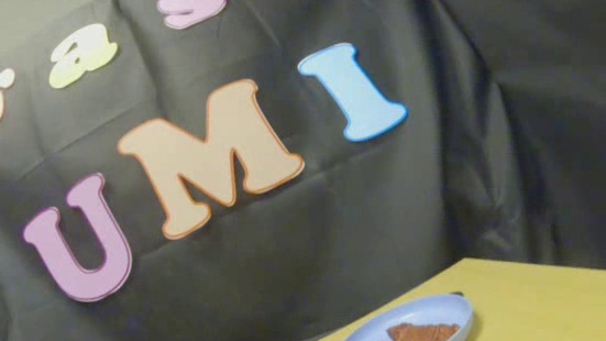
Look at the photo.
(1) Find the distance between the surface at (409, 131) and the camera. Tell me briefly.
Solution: The surface at (409, 131) appears at a camera distance of 84.7 centimetres.
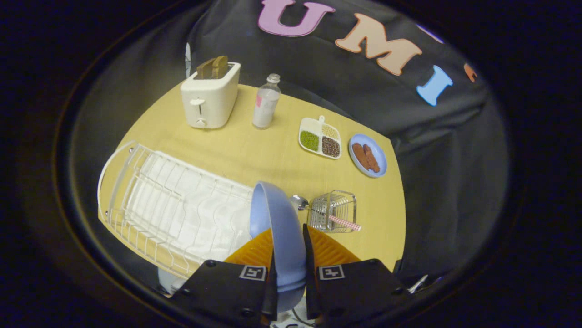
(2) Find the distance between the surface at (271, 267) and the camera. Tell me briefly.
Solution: The surface at (271, 267) appears at a camera distance of 7.2 centimetres.
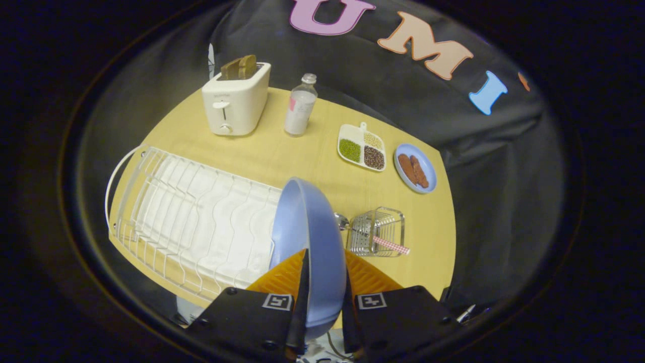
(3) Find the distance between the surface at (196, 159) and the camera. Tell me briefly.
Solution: The surface at (196, 159) appears at a camera distance of 31.0 centimetres.
